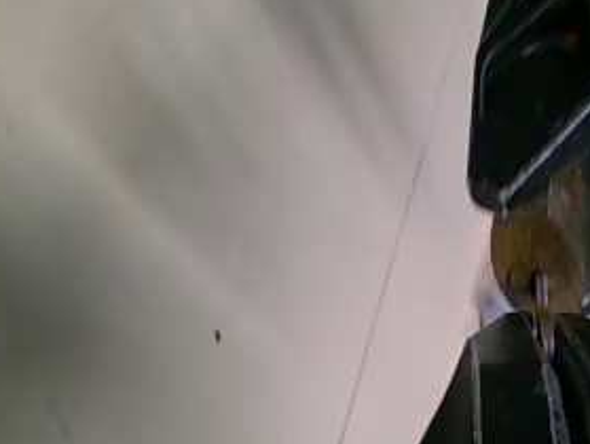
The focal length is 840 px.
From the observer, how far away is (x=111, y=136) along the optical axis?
0.217 m

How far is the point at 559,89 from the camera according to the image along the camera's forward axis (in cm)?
9.0

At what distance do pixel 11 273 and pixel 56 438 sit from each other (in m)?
0.039

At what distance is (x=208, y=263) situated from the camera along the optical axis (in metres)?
0.247

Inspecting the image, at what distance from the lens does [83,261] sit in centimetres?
20.7

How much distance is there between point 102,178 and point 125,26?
4.1cm

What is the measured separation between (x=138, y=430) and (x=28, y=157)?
0.242 feet

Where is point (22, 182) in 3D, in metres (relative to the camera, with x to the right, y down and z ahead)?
(-0.059, -0.008, 0.193)

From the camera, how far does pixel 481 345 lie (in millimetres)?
81

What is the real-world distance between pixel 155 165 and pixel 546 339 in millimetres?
164

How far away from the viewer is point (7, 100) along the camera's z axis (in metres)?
0.192

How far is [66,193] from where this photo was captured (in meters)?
0.204

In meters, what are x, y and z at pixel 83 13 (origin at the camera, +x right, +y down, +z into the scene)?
(-0.050, -0.050, 0.213)

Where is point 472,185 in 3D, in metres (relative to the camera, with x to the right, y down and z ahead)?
(0.020, -0.004, 0.095)

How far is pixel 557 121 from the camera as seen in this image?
89mm

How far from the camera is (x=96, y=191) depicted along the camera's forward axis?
0.212 metres
